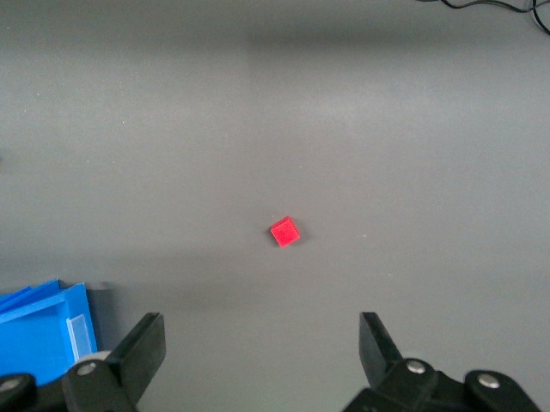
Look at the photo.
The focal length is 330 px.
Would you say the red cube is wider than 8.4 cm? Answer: Nope.
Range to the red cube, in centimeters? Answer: 55.3
